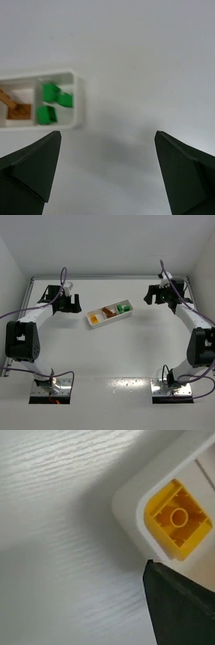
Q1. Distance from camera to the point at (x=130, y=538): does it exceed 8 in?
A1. Yes.

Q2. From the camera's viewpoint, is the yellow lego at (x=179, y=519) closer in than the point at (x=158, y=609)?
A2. No.

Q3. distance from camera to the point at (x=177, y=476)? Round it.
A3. Around 11 in.

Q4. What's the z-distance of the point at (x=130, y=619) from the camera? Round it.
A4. Around 11 in.

